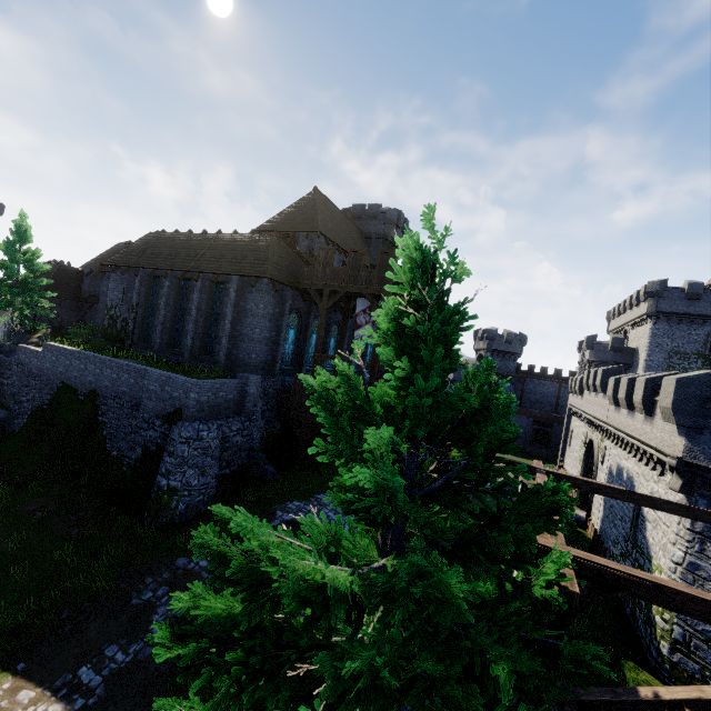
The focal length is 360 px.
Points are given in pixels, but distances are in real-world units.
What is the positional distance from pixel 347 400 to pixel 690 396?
52.5 feet

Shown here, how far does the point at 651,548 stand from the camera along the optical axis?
15984 millimetres

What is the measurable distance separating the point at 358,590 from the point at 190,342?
22.9 m

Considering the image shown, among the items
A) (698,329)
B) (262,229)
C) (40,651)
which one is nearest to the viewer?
(40,651)

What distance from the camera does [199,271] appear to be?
22.6 meters

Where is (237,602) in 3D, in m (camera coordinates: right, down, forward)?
(-1.26, 2.62, 3.77)

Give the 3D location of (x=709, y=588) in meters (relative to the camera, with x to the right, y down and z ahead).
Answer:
(12.78, 8.41, 12.84)

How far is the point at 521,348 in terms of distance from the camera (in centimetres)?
5766

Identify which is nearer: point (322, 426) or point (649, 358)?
point (322, 426)

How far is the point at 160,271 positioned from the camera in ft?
80.8

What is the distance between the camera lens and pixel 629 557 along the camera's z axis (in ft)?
60.0

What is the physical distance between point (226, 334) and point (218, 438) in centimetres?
705

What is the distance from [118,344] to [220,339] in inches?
387

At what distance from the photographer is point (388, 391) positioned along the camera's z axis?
417 centimetres

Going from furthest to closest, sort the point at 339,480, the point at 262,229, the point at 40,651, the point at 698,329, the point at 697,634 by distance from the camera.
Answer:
1. the point at 698,329
2. the point at 262,229
3. the point at 697,634
4. the point at 40,651
5. the point at 339,480

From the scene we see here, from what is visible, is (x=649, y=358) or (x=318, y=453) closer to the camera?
(x=318, y=453)

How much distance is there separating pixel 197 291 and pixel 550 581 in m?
23.4

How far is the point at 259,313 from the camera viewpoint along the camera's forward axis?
832 inches

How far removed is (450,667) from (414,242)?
3512 millimetres

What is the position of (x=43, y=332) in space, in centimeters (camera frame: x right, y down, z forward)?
(-2405, -176, 2744)

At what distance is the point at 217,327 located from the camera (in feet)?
73.8

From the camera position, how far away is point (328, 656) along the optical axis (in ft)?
7.74

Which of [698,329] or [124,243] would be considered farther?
[698,329]
